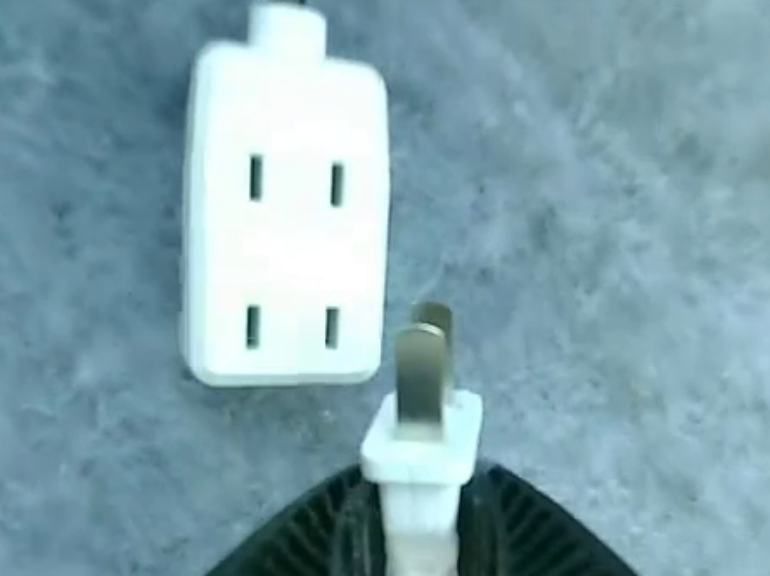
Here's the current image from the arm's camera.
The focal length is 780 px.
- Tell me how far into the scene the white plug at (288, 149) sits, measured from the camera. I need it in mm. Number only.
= 110
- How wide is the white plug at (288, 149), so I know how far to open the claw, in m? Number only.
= 0.029
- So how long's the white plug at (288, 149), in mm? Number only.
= 55
